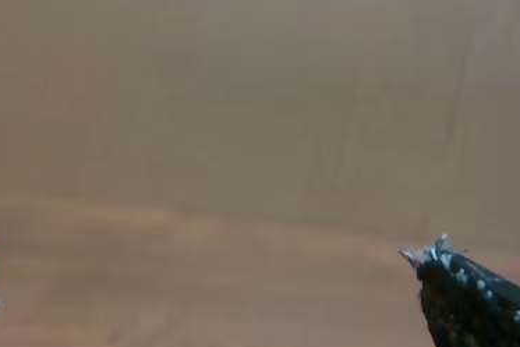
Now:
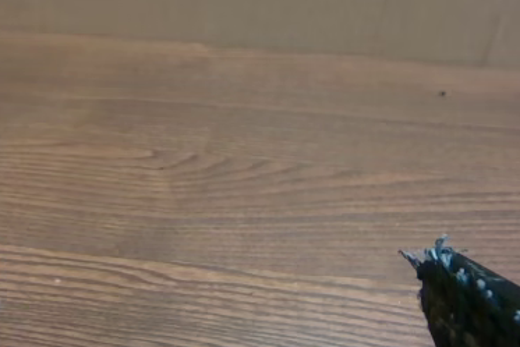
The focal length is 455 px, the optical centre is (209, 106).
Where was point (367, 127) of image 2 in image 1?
[322, 304]
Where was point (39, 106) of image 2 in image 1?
[2, 276]
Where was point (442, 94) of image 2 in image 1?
[391, 268]
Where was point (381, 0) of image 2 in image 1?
[331, 175]
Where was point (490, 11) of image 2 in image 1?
[427, 188]
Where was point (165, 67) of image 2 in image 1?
[130, 234]
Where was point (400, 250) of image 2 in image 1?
out of view
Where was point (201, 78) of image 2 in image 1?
[165, 247]
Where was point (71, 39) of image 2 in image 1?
[41, 200]
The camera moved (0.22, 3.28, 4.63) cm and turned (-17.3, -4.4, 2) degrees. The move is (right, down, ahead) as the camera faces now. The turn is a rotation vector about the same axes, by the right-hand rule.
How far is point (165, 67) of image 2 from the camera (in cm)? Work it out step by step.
Match in image 1: (130, 234)
Lens distortion: small
Without the rotation = (130, 234) rotated by (17.3, 4.4, -2) degrees = (170, 95)
Shift in y = 95 − 67 = 28 px
Pixels from centre = 95 − 106 = -11 px
Depth = (focal length × move down − pixels from centre × move ahead) ÷ shift = (455 × 3.28 − (-11) × 4.63) ÷ 28 = (1492.4 − (-50.93)) ÷ 28 = 1543.33 ÷ 28 = 55.1 cm
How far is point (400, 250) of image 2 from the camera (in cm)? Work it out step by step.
Match in image 1: out of view, so can't triangulate
Depth by eye ≈ 31.2 cm
